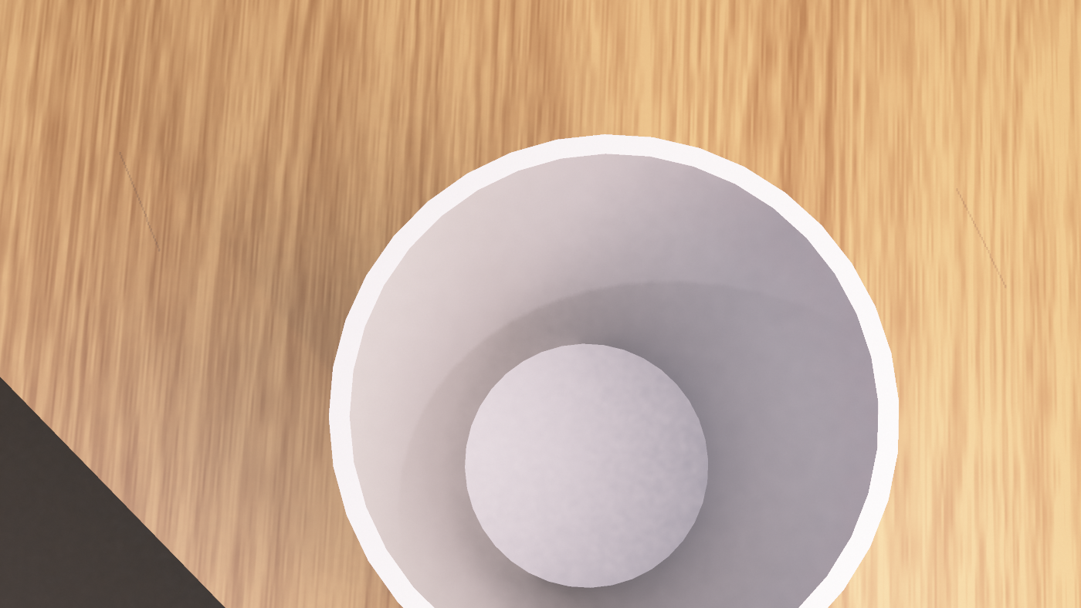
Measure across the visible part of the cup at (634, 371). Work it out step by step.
Physical size ~ 8.2 cm
Endpoints: (333, 371), (893, 371)
Size in the image = 893 - 333 = 560 px
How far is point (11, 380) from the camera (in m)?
0.335
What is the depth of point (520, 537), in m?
0.326
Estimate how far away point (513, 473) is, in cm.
32.9
